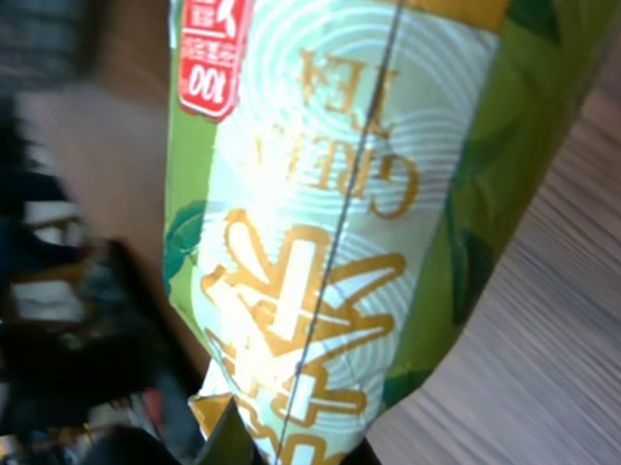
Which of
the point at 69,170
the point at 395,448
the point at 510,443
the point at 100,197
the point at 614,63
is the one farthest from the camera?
the point at 69,170

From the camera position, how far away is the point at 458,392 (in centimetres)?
25.7

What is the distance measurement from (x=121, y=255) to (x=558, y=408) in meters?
0.461

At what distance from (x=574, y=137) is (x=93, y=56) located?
523 mm

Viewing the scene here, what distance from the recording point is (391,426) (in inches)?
11.56

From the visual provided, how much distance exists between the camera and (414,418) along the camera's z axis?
0.280m

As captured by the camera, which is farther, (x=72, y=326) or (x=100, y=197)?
(x=100, y=197)

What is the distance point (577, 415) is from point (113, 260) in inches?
18.22

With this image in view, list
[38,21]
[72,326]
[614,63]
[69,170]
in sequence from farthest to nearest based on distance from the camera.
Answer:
[69,170], [38,21], [72,326], [614,63]

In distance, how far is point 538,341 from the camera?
0.738 feet

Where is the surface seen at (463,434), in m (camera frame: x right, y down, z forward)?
(0.081, 0.108, 0.258)

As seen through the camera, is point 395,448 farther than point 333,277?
Yes

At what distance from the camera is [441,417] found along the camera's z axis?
267 mm

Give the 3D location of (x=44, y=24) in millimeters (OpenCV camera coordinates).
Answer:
(-265, -208, 456)

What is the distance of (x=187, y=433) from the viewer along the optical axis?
42.6 cm

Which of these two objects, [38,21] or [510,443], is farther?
[38,21]

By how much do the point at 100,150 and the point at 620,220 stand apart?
0.548 m

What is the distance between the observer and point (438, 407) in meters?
0.268

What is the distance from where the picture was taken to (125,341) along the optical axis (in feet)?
1.439

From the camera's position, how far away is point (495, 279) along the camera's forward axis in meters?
0.236

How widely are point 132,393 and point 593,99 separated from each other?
0.423 meters

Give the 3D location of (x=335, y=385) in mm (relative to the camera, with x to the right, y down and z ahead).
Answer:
(3, 20, 63)

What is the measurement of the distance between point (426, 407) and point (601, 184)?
150 mm
